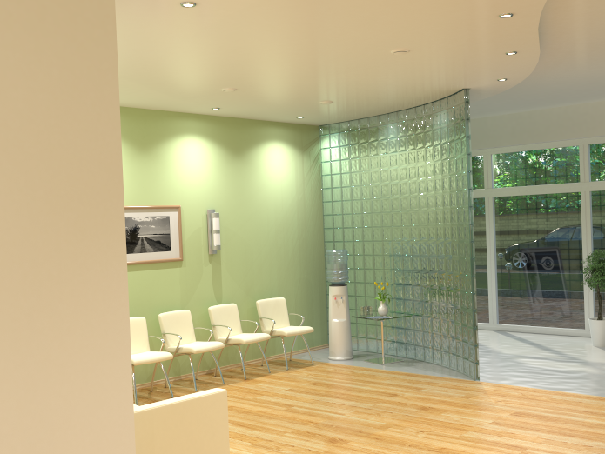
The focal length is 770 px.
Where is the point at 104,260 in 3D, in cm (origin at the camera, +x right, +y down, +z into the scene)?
(-109, 18, 425)

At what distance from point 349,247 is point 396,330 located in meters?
1.46

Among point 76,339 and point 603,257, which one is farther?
point 603,257

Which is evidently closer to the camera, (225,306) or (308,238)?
(225,306)

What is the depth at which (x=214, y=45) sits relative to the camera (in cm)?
628

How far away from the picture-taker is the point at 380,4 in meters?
5.27

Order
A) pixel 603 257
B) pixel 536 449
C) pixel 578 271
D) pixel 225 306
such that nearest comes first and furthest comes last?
pixel 536 449 → pixel 225 306 → pixel 603 257 → pixel 578 271

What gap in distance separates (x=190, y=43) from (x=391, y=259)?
5290 millimetres

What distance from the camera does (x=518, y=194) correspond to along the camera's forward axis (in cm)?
1228

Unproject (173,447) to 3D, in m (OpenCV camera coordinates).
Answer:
(-0.85, 1.45, 5.07)

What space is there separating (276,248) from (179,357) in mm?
2180

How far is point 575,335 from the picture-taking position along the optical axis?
11.7 meters

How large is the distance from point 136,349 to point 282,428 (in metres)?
2.50

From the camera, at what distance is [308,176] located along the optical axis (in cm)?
1144

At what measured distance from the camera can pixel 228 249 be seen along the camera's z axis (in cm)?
1029

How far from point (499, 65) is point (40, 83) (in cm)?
487

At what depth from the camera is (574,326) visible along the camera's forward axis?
38.4 feet

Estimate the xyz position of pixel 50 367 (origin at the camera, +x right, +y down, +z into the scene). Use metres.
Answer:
(-1.30, 0.73, 4.01)

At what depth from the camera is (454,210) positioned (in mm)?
9256

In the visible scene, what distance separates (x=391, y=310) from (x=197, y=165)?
10.9 ft

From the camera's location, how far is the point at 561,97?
10.7 meters

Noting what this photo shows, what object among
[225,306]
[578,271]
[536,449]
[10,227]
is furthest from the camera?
[578,271]

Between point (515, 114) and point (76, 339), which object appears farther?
point (515, 114)
